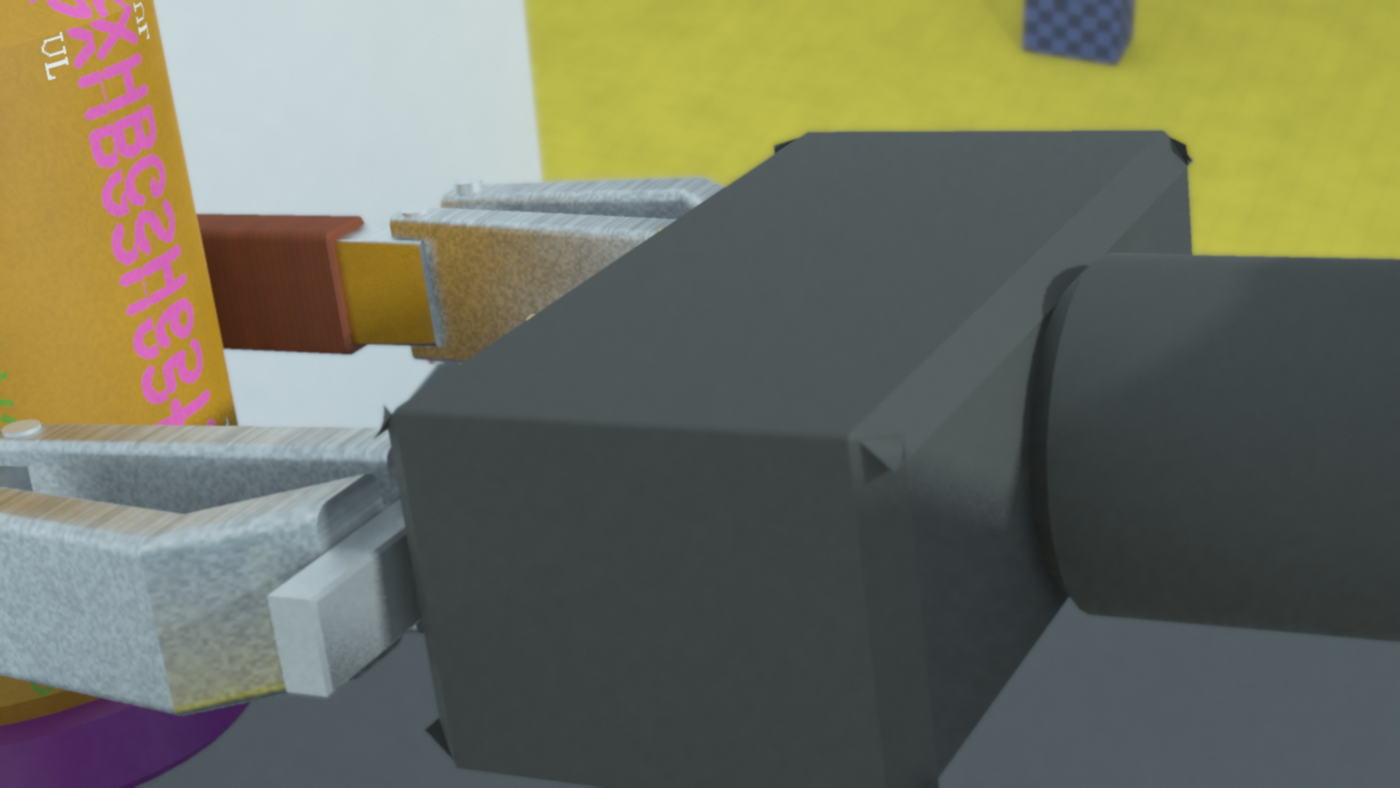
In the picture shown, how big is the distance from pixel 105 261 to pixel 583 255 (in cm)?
6.5

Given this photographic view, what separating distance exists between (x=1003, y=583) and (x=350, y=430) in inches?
2.93

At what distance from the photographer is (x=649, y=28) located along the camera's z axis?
2.656 metres

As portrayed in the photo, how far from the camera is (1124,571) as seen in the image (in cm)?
25.6

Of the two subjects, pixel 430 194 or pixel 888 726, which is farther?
pixel 430 194

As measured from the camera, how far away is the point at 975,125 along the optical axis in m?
2.461

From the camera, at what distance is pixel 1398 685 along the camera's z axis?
22.48 inches

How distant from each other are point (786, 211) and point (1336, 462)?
83 mm

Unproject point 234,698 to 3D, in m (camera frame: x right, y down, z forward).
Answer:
(-0.049, 0.032, 0.257)

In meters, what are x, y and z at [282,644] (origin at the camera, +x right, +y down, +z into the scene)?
(-0.042, 0.025, 0.246)

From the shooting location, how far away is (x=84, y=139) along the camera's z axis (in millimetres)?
316

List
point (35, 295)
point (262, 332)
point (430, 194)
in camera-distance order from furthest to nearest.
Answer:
point (430, 194) > point (262, 332) > point (35, 295)

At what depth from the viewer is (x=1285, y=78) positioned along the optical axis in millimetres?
2504

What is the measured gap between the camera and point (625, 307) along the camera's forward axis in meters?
0.269

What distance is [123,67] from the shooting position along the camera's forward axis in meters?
0.322

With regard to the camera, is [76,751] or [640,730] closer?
[640,730]

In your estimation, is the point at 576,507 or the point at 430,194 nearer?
the point at 576,507

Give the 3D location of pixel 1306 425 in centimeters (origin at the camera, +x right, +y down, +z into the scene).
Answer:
(6.1, 0.3, 24.2)

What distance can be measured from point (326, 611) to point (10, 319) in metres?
0.091

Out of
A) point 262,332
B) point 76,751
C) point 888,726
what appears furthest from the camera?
point 262,332

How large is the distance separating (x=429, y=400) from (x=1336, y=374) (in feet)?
0.300

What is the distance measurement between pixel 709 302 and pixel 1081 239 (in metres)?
0.045

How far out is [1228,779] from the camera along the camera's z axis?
0.550 m
